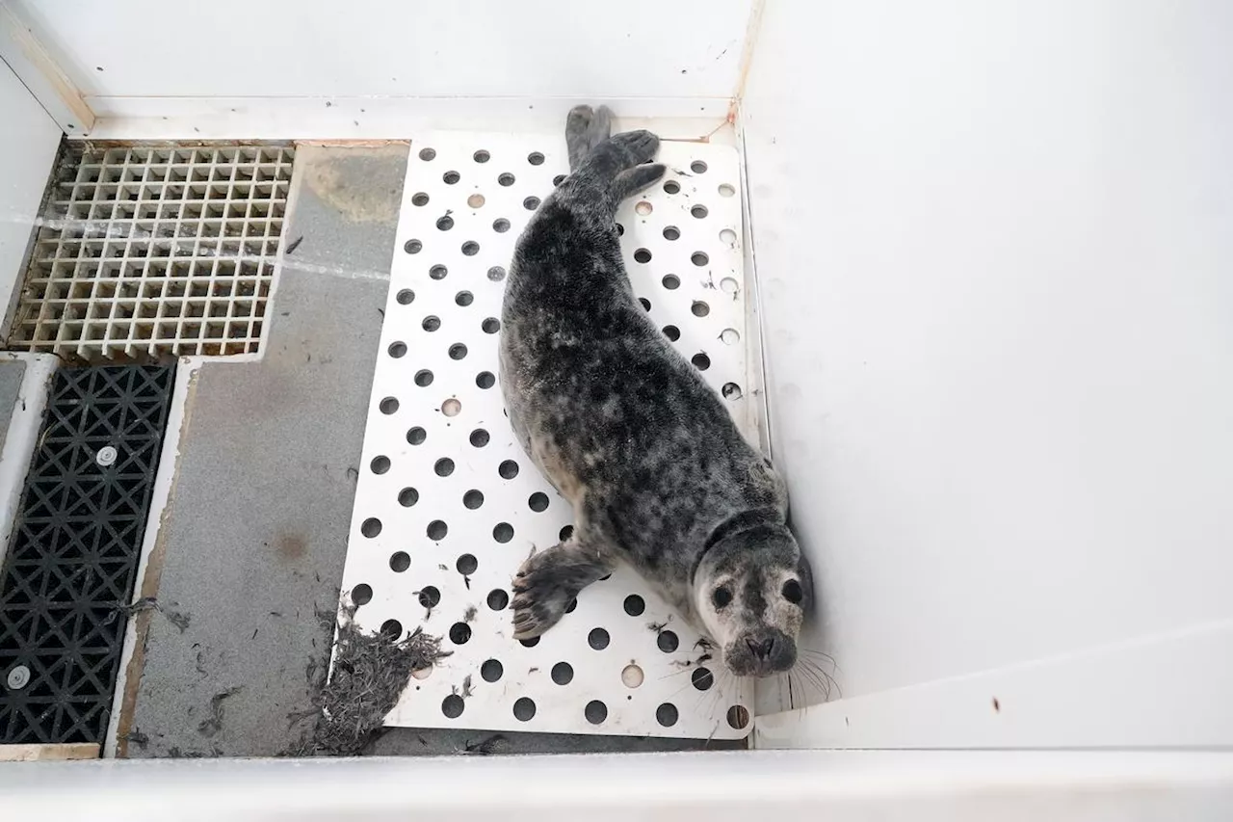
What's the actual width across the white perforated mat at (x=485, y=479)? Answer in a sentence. The physical width of the white perforated mat at (x=485, y=479) comes out to 2.2 ft.
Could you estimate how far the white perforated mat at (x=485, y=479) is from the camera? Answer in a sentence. The distance from the camera to the white perforated mat at (x=485, y=479) comes out to 6.0 ft.
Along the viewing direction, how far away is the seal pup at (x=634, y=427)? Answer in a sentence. The range from the camera to the seal pup at (x=634, y=427) is 5.3 ft.
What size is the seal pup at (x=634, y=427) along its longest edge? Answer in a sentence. The longest visible dimension of the seal pup at (x=634, y=427) is 3.0 ft.
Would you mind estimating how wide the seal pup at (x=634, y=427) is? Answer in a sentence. The physical width of the seal pup at (x=634, y=427) comes out to 1.0 ft.
